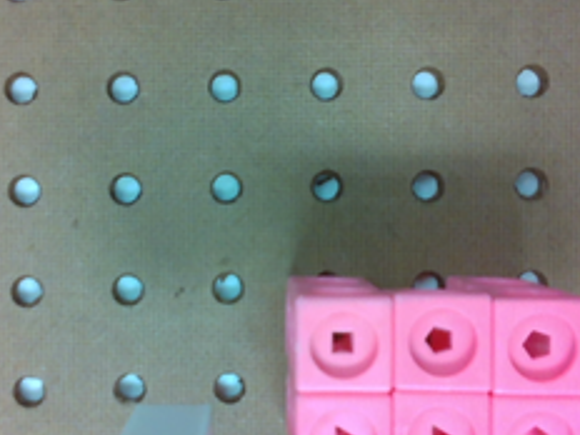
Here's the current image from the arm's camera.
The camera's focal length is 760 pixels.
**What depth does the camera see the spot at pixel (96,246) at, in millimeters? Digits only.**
191

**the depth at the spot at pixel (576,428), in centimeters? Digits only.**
15.7

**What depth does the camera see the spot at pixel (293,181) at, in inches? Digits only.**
7.6

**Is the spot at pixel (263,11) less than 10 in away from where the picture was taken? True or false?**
true

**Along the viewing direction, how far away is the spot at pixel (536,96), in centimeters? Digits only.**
19.5

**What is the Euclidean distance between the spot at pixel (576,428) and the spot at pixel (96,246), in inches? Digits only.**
4.6

